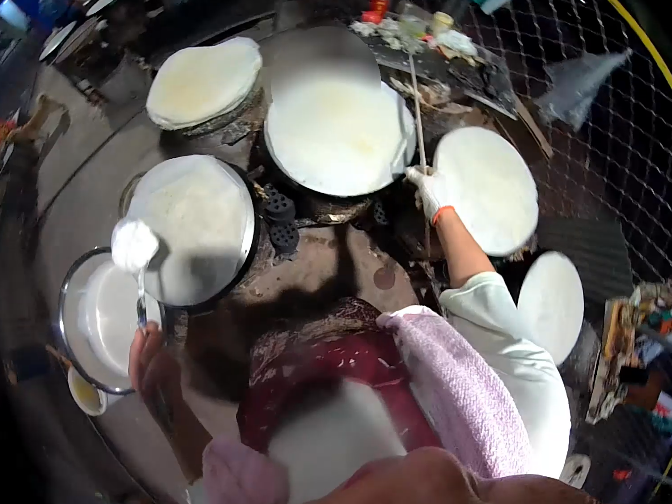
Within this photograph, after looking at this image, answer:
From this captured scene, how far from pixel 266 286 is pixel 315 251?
1.026ft

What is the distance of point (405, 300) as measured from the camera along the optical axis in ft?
4.759

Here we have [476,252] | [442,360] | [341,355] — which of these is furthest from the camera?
[476,252]

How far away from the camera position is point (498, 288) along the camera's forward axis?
14.66 inches

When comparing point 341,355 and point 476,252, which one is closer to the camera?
point 341,355

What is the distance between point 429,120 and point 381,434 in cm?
94.1

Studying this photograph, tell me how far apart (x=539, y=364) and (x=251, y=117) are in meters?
0.990

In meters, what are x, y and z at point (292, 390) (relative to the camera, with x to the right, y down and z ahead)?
(-0.051, 0.163, 0.291)

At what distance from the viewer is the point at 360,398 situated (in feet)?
0.802

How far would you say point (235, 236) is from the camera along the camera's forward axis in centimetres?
60.8

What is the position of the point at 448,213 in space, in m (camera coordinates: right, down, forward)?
(0.215, -0.075, 0.492)

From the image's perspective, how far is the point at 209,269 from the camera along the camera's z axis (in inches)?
23.64

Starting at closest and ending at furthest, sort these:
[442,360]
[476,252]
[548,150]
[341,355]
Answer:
[442,360], [341,355], [476,252], [548,150]

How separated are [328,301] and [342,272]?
165 millimetres

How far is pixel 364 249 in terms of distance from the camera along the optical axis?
1.434 meters

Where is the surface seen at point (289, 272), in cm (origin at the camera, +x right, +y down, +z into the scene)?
(-23.1, 10.2, 133.9)

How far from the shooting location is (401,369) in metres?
0.275

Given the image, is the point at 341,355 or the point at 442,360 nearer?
the point at 442,360

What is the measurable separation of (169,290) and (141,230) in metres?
0.308

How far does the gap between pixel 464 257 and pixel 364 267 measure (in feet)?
3.283

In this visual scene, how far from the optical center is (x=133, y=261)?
0.344 metres

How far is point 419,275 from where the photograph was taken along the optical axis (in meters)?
1.343
